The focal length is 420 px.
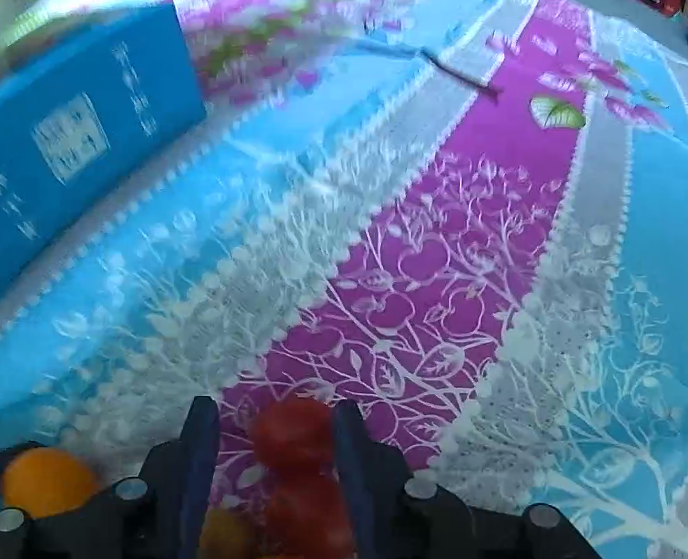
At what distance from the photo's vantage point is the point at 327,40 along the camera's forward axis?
11.57 inches

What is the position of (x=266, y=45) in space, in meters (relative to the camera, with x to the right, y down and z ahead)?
(-0.054, -0.186, 0.292)

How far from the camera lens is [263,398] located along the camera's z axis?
14.1cm

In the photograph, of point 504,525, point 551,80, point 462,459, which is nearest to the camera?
point 504,525

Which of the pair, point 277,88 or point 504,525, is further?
point 277,88

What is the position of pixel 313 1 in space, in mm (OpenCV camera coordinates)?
(-18, -281, 356)

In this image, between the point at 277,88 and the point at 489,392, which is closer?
the point at 489,392

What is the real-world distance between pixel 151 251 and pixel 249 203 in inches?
2.00

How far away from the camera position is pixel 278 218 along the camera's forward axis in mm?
185

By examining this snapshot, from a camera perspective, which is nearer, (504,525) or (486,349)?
(504,525)

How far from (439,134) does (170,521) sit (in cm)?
22.2

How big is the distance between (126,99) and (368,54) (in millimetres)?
176

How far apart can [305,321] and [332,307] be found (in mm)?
12

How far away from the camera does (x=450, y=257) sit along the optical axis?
178 mm

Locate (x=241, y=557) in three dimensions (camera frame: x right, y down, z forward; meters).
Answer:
(-0.030, 0.090, 0.110)

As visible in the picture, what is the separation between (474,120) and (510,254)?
0.331ft

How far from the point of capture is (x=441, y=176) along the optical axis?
205mm

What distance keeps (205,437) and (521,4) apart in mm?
528

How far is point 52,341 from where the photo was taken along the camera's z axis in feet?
0.48

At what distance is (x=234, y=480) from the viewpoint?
0.413ft

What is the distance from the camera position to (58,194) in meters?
0.18

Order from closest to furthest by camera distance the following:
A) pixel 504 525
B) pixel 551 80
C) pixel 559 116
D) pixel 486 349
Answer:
pixel 504 525, pixel 486 349, pixel 559 116, pixel 551 80

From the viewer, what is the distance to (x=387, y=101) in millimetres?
241
